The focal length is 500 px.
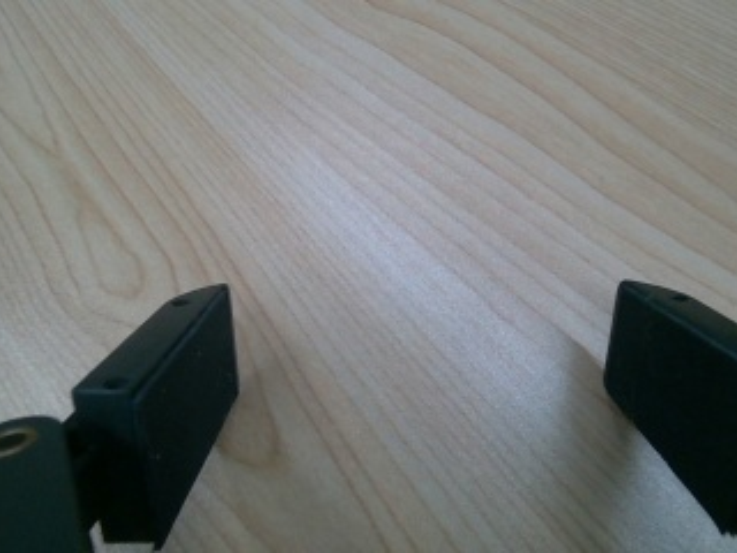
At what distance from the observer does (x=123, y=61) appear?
0.502 feet

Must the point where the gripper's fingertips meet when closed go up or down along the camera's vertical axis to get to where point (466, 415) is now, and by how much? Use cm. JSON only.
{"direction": "down", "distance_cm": 2.1}

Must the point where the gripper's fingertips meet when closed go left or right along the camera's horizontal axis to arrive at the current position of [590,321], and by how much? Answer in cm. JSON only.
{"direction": "right", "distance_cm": 3.8}

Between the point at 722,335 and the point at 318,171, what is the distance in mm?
95

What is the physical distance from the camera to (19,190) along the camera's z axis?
129mm

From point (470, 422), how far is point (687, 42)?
141 mm

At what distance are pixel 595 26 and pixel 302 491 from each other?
0.161 meters

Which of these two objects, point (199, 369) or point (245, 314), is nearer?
point (199, 369)

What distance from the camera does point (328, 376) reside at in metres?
0.104

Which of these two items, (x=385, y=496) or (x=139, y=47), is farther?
(x=139, y=47)

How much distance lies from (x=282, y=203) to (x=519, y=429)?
0.076 meters

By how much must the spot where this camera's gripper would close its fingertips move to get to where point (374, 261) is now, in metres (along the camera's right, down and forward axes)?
(-0.009, -0.010, 0.005)

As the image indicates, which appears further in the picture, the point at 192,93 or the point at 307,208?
the point at 192,93

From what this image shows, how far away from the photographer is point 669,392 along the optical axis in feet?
0.242

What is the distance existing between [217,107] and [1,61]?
0.073 metres

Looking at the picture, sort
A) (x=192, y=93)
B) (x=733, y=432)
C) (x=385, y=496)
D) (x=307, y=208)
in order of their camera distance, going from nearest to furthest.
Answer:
(x=733, y=432) < (x=385, y=496) < (x=307, y=208) < (x=192, y=93)

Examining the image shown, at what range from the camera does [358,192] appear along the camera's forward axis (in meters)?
0.127

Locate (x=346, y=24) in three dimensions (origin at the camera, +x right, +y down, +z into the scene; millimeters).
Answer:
(-7, -81, 161)

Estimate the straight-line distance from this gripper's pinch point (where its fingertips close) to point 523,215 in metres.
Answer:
0.037

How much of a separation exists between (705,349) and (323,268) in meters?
0.076

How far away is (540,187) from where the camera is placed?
127 millimetres

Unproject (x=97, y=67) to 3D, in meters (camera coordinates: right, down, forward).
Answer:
(-0.082, -0.063, 0.152)

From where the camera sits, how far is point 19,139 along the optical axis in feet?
0.451

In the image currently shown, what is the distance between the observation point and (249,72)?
0.150 meters

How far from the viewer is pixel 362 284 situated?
0.114m

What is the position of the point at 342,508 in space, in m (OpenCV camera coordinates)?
(-0.005, 0.043, 0.092)

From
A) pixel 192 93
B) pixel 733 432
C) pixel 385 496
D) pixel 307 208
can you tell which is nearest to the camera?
pixel 733 432
